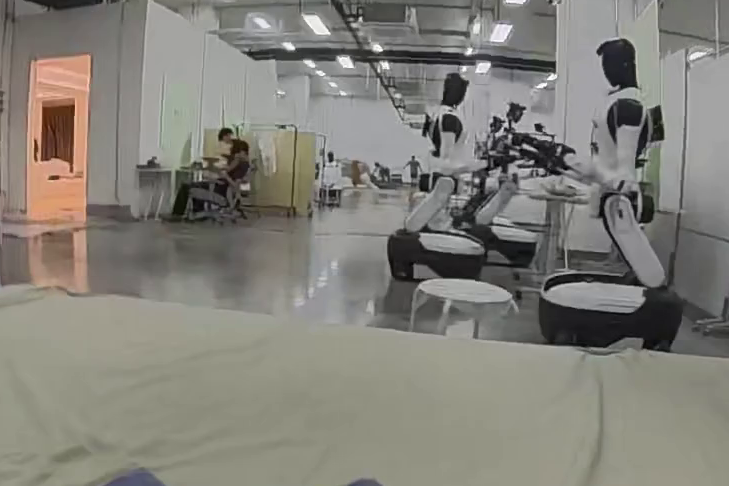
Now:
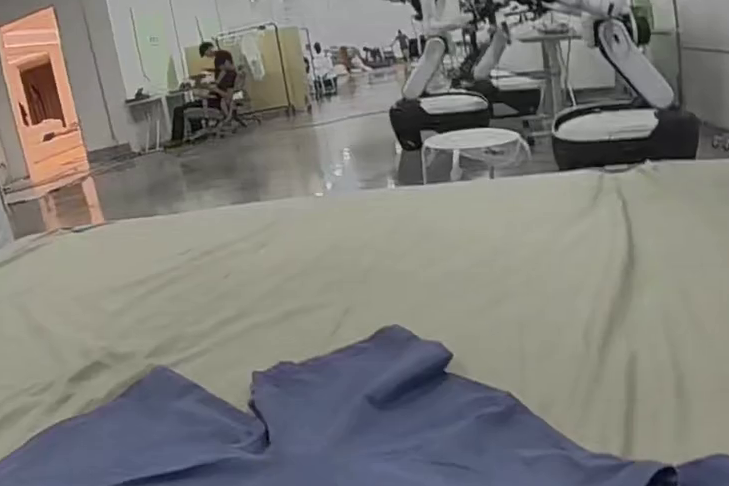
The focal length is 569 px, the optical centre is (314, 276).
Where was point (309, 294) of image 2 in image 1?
[293, 426]
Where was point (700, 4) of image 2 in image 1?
[706, 188]
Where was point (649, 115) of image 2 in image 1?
[637, 292]
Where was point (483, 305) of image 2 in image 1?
[455, 472]
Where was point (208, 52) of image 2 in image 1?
[226, 138]
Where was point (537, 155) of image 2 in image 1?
[522, 310]
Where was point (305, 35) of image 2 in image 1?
[321, 142]
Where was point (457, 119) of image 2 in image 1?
[452, 262]
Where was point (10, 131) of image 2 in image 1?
[19, 162]
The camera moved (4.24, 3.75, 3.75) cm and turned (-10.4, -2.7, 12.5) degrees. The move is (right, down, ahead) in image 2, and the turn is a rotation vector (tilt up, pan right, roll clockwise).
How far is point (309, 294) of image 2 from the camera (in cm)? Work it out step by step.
Same point in image 1: (293, 426)
Lens distortion: small
Without the rotation = (293, 426) rotated by (10.4, 2.7, -12.5) degrees = (341, 318)
Parallax in x = 341 - 309 = 32 px
Pixels from centre = 341 - 314 = 27 px
Depth = (focal length * move right - pixels from centre * move ahead) / parallax = (569 * 4.24 - 27 * 3.75) / 32 = (2412.56 - 101.25) / 32 = 2311.31 / 32 = 72.2 cm
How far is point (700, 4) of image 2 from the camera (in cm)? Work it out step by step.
Same point in image 1: (706, 188)
Lens distortion: too large to triangulate
Depth by eye ≈ 297.0 cm
